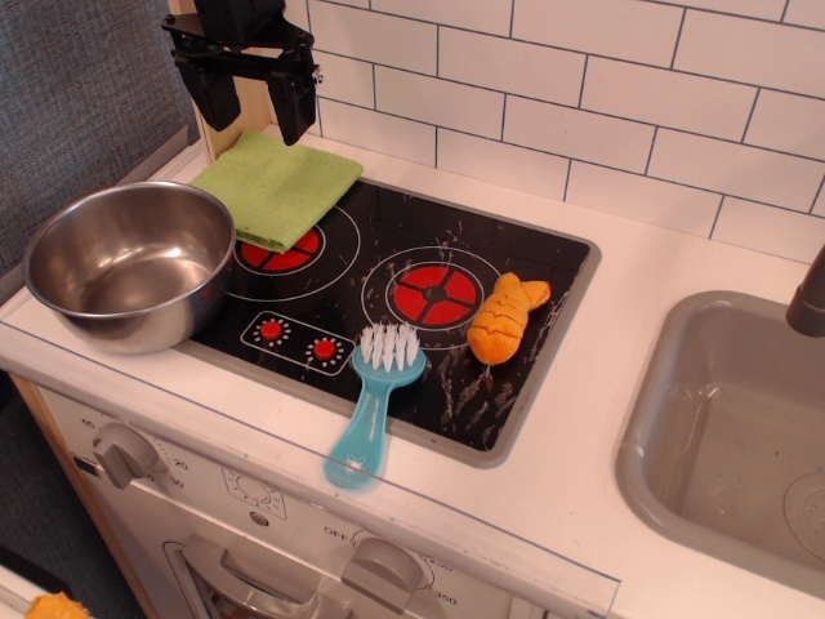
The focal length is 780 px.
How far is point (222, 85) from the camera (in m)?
0.495
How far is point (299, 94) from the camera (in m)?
0.455
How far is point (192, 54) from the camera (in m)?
0.470
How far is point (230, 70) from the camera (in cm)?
46.8
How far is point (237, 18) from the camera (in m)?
0.430
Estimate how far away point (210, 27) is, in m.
0.441
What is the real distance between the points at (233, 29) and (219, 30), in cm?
1.1
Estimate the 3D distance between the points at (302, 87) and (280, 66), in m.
0.017
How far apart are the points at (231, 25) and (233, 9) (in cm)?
1.0
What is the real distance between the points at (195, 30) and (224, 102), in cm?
5.4
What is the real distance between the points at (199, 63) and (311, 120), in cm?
7.4
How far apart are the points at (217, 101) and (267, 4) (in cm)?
7.4
